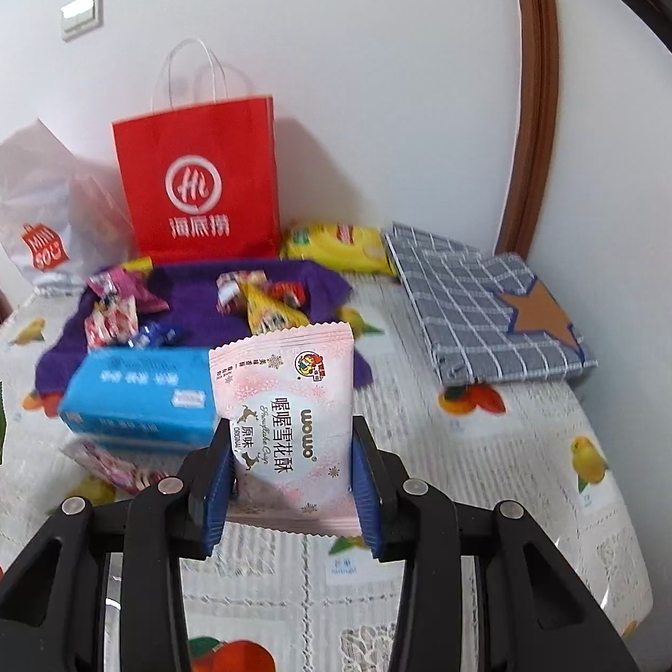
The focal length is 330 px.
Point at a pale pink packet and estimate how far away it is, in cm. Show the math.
Position in the image: (281, 386)
Endpoints: (230, 428), (351, 428)
Size in pixels = 351 − 230 = 121 px
Physical size ≈ 3.9 cm
Depth = focal length × physical size ÷ size in pixels = 330 × 3.9 ÷ 121 = 10.6 cm
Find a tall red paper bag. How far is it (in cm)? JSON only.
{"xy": [198, 173], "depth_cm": 39.9}
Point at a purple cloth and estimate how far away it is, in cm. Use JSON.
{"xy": [186, 287], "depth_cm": 47.8}
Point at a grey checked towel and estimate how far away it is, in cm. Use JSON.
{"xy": [492, 323], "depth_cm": 37.6}
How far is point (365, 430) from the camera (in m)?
0.104
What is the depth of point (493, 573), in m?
0.050
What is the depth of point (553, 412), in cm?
28.6
